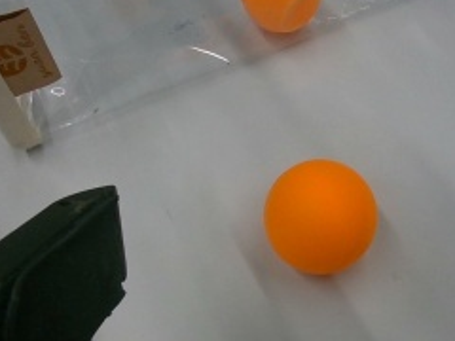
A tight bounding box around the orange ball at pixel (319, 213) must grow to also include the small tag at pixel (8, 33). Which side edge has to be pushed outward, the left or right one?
left

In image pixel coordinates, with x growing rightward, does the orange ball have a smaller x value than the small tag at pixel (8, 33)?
no

